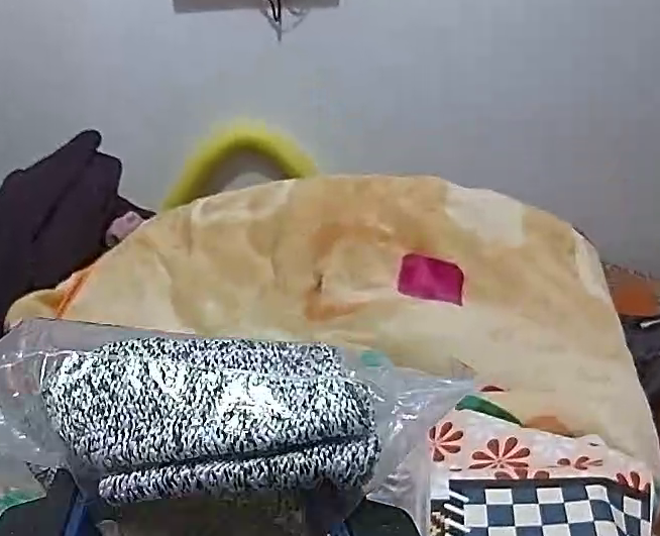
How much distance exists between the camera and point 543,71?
4.918 feet

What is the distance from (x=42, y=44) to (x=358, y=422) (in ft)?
5.647

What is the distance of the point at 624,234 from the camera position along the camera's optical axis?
1.673m

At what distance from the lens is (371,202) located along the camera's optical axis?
0.861 m

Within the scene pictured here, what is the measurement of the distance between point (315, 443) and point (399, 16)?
60.00 inches

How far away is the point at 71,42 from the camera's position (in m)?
1.502

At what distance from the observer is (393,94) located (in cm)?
154.8

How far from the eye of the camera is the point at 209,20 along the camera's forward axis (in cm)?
148.3

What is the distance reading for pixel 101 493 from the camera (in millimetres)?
92

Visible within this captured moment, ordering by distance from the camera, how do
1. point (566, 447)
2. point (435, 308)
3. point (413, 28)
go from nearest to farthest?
point (566, 447) < point (435, 308) < point (413, 28)

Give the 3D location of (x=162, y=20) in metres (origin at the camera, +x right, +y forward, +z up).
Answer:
(-0.405, 1.483, 0.644)

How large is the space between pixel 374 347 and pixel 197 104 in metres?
1.148

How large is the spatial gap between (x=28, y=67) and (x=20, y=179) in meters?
0.719

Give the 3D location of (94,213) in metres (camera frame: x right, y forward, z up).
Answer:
(-0.374, 0.947, 0.091)

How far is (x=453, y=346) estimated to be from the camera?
656 millimetres

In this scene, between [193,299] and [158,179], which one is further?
[158,179]

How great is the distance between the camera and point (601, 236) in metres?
1.681

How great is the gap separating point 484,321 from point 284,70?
103.4cm

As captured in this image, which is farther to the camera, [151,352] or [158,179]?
[158,179]

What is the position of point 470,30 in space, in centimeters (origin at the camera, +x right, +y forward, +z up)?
(37.3, 147.0, 58.9)

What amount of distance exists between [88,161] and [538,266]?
29.68 inches

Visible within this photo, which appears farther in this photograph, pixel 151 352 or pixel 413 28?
pixel 413 28

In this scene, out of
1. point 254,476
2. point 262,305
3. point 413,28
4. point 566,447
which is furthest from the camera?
point 413,28
